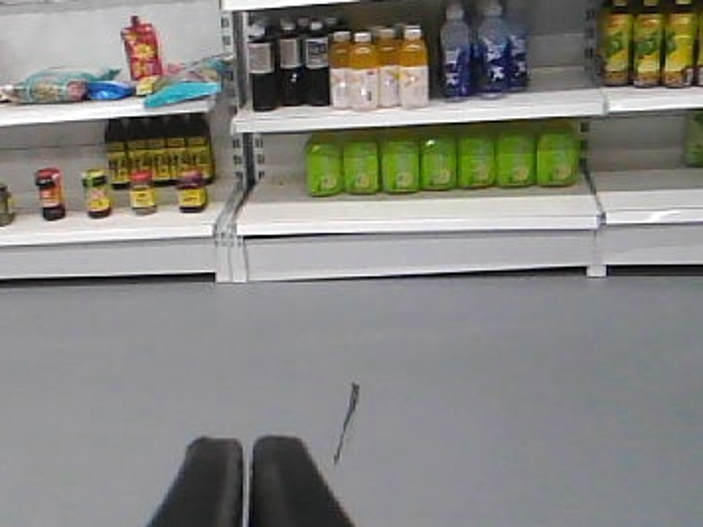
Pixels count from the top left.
the point at (200,231) depth: 249cm.
the point at (316,119) z-depth: 243cm.
Euclidean the point at (172,267)–the point at (293,2): 74cm.
measured depth of the point at (293,2): 233cm.
